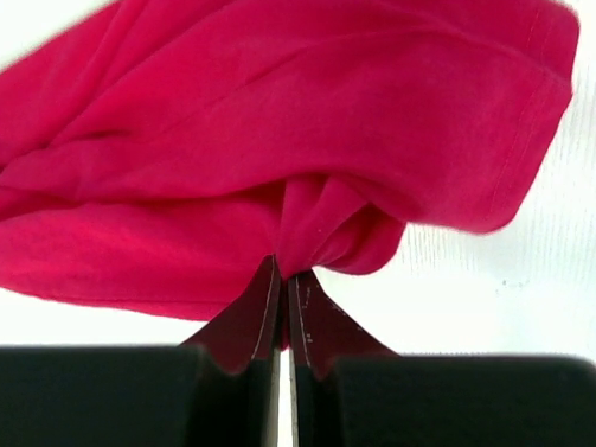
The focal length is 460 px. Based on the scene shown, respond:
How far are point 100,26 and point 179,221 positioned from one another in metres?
0.128

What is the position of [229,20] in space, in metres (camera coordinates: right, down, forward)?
(-0.033, -0.099, 0.221)

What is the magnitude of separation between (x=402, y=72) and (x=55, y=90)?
23.0cm

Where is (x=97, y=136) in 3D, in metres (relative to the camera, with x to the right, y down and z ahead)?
(-0.127, -0.055, 0.291)

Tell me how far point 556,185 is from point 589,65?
0.061 meters

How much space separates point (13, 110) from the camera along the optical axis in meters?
0.316

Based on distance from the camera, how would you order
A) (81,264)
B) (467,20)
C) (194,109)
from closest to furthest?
(467,20), (194,109), (81,264)

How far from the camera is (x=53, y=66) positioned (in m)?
0.293

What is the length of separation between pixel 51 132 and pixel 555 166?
1.012 ft

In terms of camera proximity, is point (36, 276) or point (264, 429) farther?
point (36, 276)

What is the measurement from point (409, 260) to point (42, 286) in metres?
0.246

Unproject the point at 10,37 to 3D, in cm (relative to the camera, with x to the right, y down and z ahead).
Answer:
(-19.6, -12.7, 30.7)

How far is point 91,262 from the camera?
0.962 ft

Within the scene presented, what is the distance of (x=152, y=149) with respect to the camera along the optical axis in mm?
270

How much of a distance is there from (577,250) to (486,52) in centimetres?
13.5

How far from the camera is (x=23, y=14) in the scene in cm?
29.6

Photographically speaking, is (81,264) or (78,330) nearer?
(81,264)

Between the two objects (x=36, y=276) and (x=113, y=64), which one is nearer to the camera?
(x=113, y=64)

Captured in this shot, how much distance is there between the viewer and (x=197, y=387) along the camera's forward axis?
34mm

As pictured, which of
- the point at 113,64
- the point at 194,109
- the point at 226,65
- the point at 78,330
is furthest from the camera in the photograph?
the point at 78,330

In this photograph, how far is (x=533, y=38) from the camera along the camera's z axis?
191mm

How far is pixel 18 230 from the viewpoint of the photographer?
0.302 meters

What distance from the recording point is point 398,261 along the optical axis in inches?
11.66
